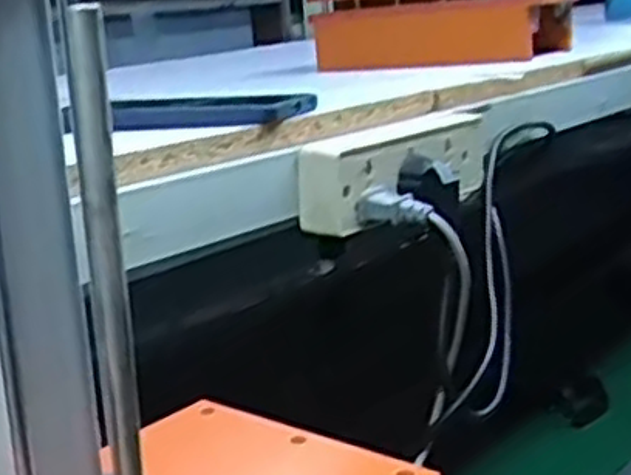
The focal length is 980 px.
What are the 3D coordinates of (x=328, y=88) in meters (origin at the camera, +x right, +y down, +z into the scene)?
(0.014, -0.158, 1.055)

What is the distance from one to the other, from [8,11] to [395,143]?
0.382 meters

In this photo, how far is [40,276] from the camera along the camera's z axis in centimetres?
25.8

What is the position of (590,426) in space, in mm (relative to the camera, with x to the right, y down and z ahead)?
(356, 245, 1284)

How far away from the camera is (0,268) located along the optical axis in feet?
0.811

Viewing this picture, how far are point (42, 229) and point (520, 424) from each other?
1.172 meters

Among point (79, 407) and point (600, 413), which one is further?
point (600, 413)

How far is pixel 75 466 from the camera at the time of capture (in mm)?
274

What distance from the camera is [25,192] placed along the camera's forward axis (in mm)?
249

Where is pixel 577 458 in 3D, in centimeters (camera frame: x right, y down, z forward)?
(34.9, 29.5, 131.5)

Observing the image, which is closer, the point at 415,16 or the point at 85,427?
the point at 85,427

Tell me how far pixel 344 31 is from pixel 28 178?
32.21 inches

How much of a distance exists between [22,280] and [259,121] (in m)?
0.313

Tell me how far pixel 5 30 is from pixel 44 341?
81mm

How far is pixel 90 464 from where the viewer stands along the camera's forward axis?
0.278 m

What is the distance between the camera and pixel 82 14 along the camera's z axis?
228mm

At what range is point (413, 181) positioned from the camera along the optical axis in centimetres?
60.0

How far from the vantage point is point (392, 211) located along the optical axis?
0.564 meters

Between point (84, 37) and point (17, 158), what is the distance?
0.038m

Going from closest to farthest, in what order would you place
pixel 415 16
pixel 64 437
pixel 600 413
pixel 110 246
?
pixel 110 246
pixel 64 437
pixel 415 16
pixel 600 413

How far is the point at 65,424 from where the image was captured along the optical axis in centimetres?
27.0

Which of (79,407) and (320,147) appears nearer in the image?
(79,407)

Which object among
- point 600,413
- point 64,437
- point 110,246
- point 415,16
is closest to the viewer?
point 110,246
